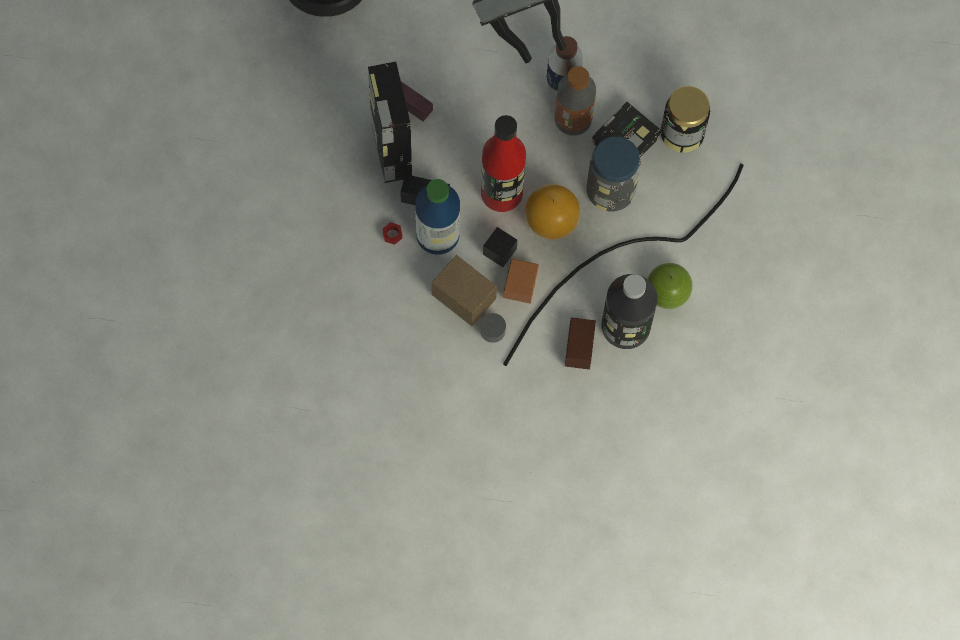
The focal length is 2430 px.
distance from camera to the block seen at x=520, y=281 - 3.37 metres
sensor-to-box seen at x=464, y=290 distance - 3.34 metres
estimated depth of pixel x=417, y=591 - 3.25 metres
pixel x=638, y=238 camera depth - 3.42 metres
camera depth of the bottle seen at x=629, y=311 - 3.25 metres
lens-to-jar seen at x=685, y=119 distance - 3.38 metres
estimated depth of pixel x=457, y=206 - 3.31 metres
